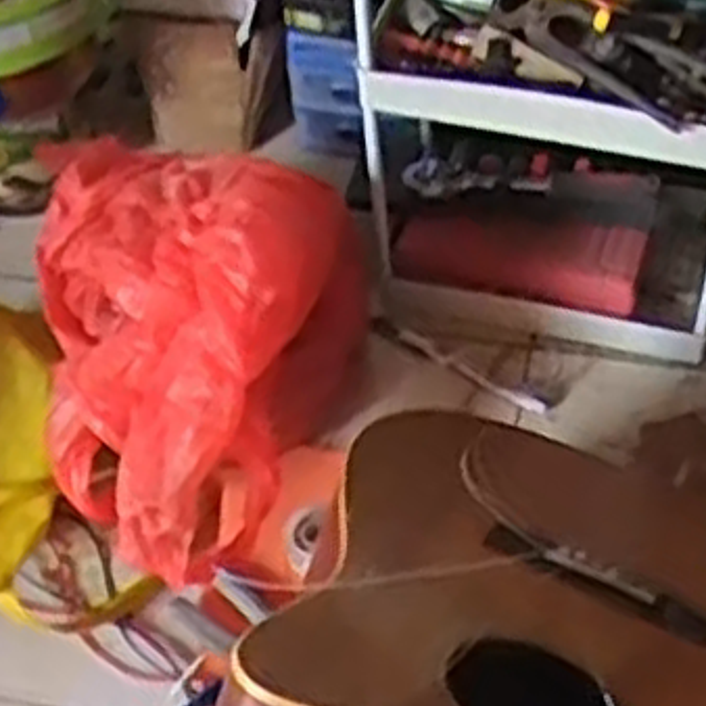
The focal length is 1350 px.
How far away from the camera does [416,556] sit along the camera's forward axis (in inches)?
33.11

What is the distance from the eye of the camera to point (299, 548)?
1.096 metres

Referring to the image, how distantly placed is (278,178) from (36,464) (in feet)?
0.948

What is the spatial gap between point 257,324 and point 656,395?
15.19 inches

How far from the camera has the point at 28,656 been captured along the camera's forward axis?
3.549 feet

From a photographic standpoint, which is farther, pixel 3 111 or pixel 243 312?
pixel 3 111

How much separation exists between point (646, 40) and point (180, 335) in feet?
1.354

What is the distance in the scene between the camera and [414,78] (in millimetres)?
1016

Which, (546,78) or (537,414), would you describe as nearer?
(546,78)

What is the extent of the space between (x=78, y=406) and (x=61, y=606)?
17.7 centimetres

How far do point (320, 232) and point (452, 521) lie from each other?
0.310 m

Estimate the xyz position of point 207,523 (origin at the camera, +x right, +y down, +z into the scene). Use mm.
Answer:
(-119, 141, 1142)

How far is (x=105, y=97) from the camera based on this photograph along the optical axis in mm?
1451

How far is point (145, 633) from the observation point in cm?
108.6

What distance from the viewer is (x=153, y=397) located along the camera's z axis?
1.023m

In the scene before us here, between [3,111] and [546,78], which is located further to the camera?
[3,111]

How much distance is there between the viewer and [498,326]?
1.227 m

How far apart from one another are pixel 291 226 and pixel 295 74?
1.036 ft

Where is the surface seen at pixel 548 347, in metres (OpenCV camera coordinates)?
(0.177, -0.005, 1.214)

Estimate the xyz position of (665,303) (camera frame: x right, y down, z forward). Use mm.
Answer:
(285, -44, 1214)

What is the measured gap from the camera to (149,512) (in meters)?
0.991
